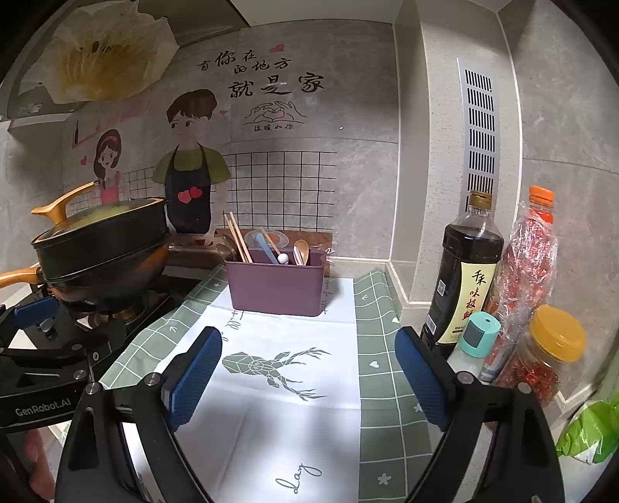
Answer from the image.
Q: Pixel (273,309) or pixel (206,238): which one is nearer the camera?
A: pixel (273,309)
Q: Need depth of pixel (433,264) from the camera. Use cm. A rough figure will do. Digits only.
A: 36
Q: Which has the larger distance to the camera, pixel (428,105) or pixel (374,442)?
A: pixel (428,105)
Q: What's the camera's distance to pixel (322,255)? Use cm. A rough figure will do. Digits only.
A: 46
Q: Any idea how far pixel (428,105) is from pixel (273,309)? Use cm. A rough figure will do. Digits only.
A: 45
